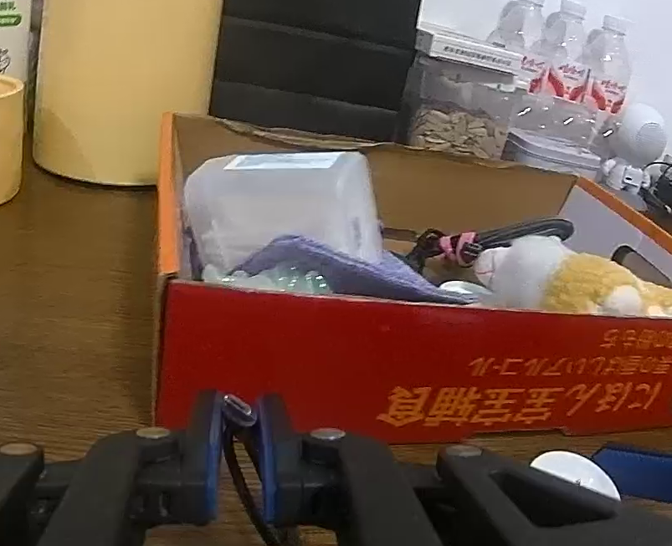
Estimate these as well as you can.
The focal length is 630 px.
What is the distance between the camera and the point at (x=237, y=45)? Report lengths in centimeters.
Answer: I'd say 54.7 cm.
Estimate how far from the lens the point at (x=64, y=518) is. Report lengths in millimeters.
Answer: The camera is 69 mm from the point at (x=64, y=518).
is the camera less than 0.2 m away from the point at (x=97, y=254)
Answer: Nope.
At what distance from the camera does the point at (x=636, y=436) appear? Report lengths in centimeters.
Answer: It's about 29.3 cm away.
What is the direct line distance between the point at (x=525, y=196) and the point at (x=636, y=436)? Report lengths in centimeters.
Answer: Just about 23.5 cm.
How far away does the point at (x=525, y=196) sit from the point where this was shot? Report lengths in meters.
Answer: 0.479 m, roughly.
